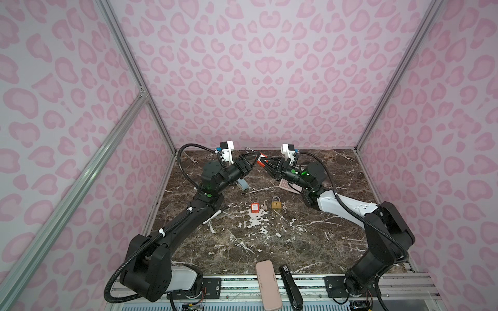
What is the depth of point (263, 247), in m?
0.850
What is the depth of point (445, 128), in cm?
70.6
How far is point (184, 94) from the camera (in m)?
0.985
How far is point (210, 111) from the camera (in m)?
1.059
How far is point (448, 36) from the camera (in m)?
0.688
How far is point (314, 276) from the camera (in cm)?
77.6
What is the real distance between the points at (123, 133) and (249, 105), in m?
0.594
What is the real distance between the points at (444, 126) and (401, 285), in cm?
62.9
